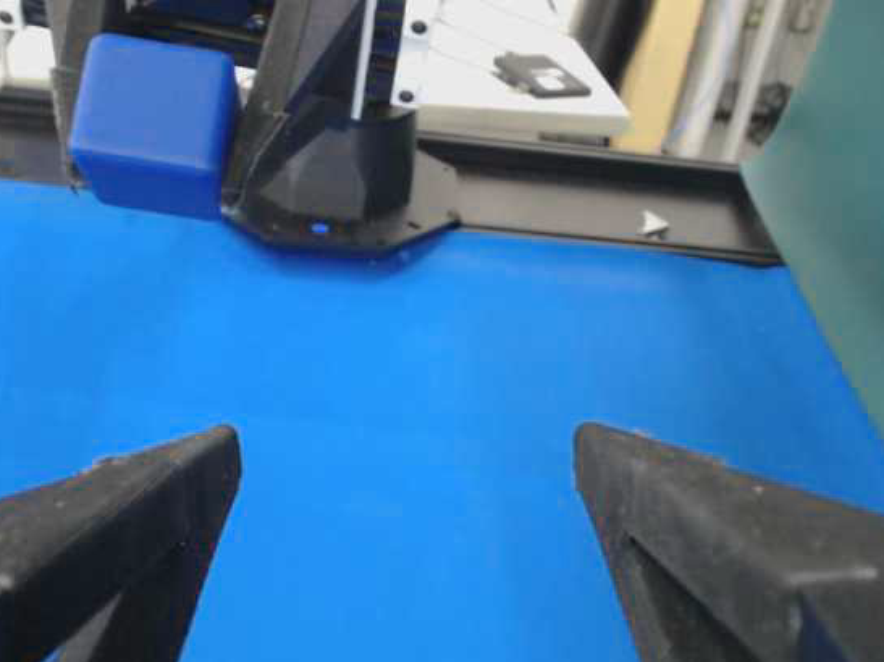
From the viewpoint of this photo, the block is 28.0 cm away.
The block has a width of 4.0 cm.
